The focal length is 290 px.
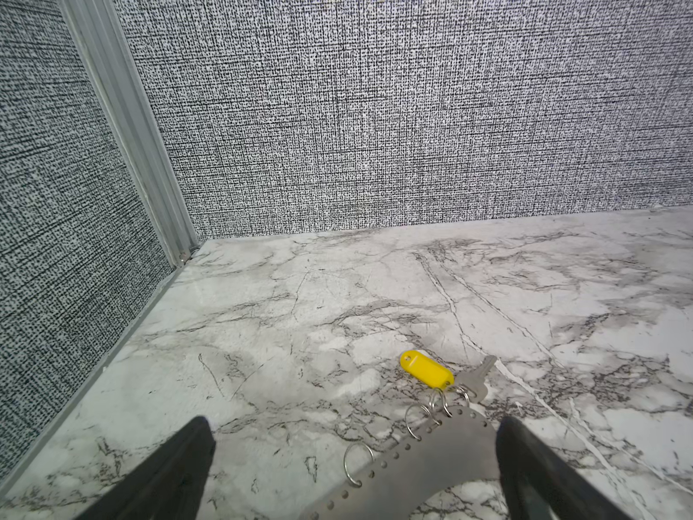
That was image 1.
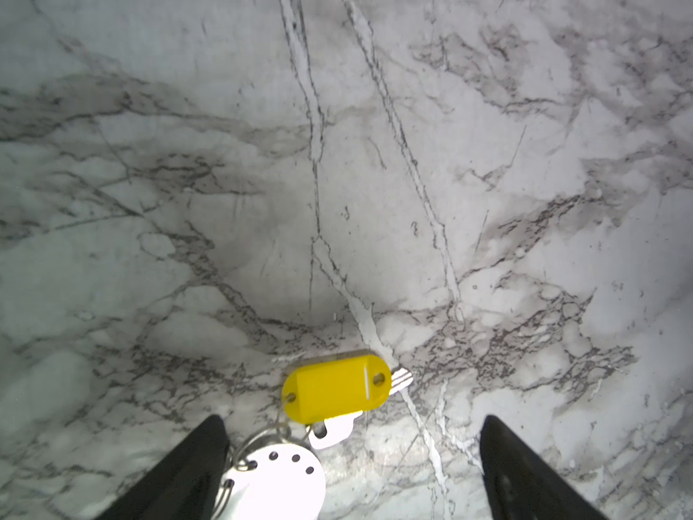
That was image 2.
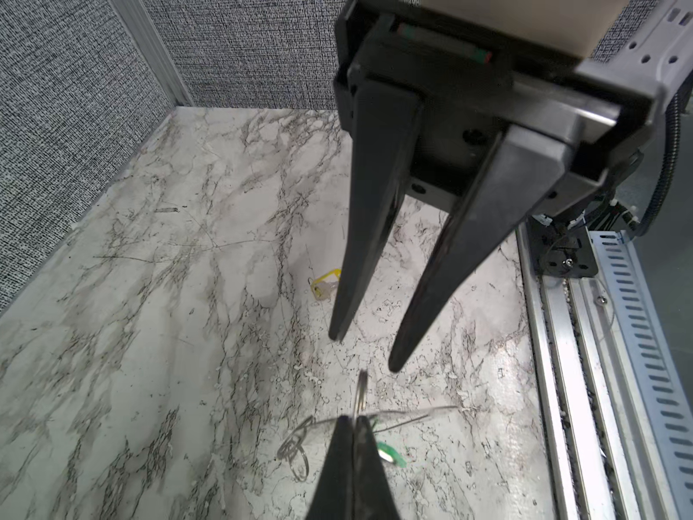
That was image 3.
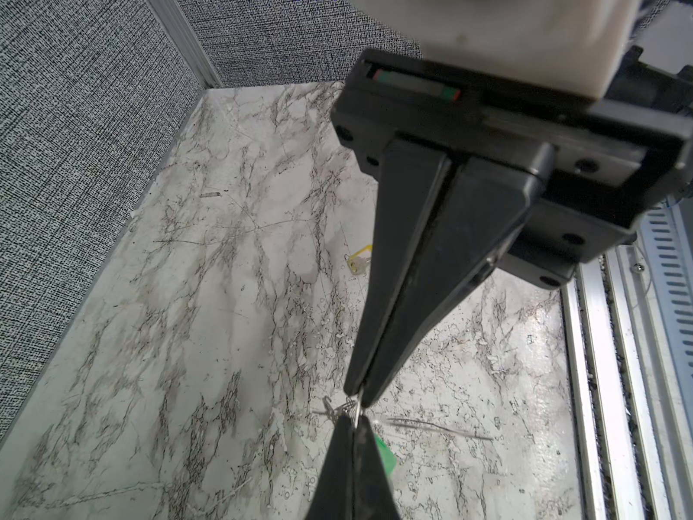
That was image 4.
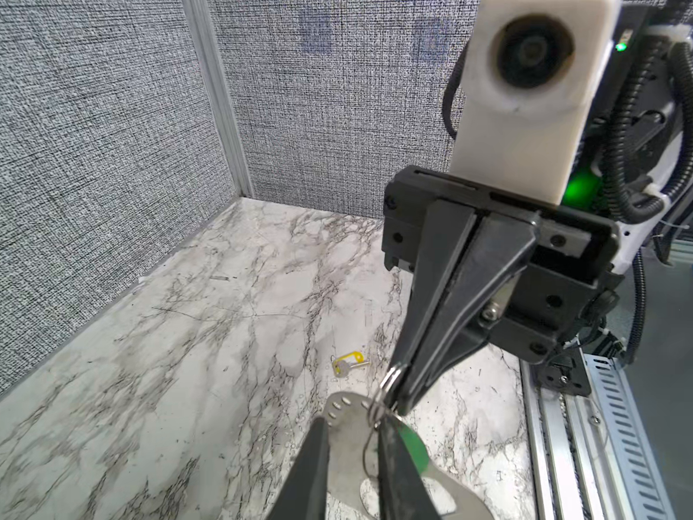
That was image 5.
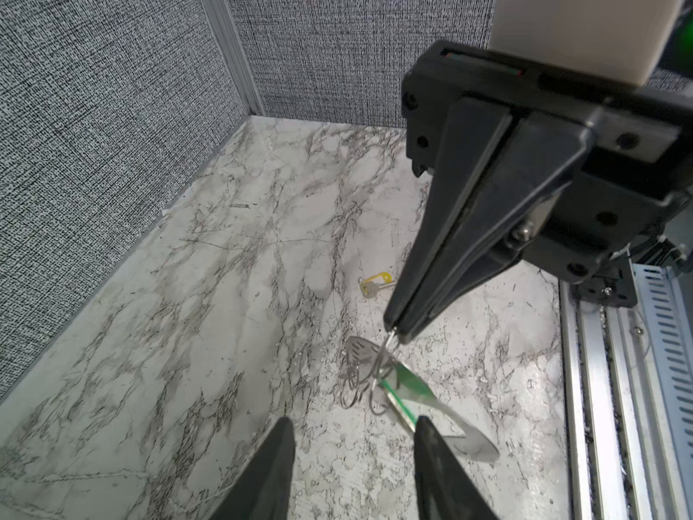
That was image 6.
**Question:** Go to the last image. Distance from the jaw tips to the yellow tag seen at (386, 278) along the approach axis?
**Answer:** 32.6 cm

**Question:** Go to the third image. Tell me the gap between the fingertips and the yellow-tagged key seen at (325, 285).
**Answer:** 29.6 cm

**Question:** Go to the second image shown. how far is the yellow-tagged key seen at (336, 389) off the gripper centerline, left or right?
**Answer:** 0.5 cm left

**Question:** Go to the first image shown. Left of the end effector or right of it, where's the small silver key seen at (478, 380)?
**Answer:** right

